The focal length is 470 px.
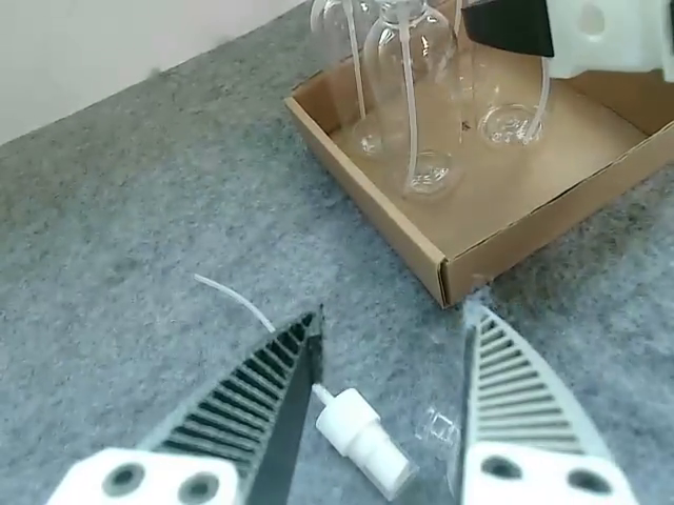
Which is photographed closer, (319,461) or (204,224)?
(319,461)

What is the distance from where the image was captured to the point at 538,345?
0.206m

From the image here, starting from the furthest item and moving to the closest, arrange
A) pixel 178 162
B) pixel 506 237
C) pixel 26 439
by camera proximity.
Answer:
pixel 178 162 → pixel 26 439 → pixel 506 237

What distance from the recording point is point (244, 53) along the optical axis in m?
0.395

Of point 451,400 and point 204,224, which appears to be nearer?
point 451,400

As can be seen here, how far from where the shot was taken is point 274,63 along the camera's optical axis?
375mm

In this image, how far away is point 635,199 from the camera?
0.760 ft

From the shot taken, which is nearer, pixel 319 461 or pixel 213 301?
pixel 319 461

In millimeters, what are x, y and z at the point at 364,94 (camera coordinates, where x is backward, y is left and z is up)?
(-304, -18, 102)

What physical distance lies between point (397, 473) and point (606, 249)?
0.139 m

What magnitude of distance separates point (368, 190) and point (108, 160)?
23.5 cm

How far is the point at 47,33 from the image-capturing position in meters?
0.364

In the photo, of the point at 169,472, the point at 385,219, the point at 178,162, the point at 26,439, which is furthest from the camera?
the point at 178,162

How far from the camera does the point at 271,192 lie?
29.8 centimetres

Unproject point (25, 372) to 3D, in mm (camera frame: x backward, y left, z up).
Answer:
(-271, 177, -68)

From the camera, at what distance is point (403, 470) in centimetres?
18.2

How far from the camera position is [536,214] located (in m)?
0.198

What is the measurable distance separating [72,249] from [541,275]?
287mm

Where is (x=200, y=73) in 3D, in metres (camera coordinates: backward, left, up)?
(-0.395, 0.113, 0.149)

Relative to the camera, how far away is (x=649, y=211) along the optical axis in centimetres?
22.6

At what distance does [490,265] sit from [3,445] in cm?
26.4

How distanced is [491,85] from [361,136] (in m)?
0.086
